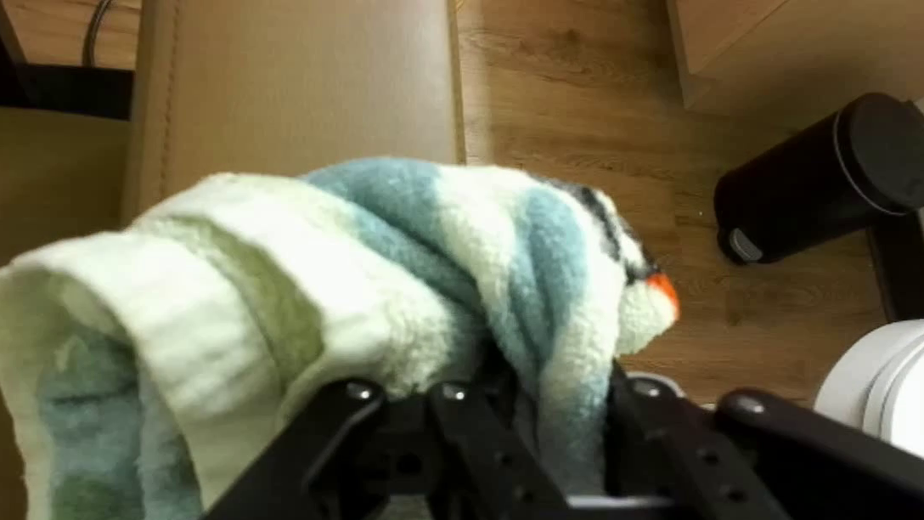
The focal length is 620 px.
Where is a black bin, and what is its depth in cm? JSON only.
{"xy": [851, 175], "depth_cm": 99.0}
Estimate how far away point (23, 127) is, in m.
0.389
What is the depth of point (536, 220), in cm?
14.2
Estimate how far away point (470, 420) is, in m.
0.113
